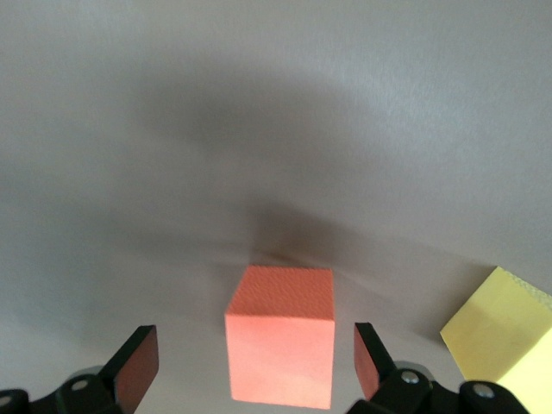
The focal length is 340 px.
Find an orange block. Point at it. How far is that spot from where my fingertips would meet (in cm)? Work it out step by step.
Where the fingertips would meet: pixel (256, 329), depth ≈ 16.4 cm
Orange block: pixel (281, 332), depth ≈ 19.1 cm
Ahead = object depth - fingertip depth = 19.1 - 16.4 = 2.7 cm
Right of the fingertips ≈ 1.3 cm
Down from the fingertips ≈ 1.1 cm
Total distance = √(ahead² + right² + down²) = √(2.7² + 1.3² + 1.1²) = 3.2 cm
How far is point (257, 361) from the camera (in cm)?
19.9
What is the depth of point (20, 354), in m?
0.288
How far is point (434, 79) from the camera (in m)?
0.188
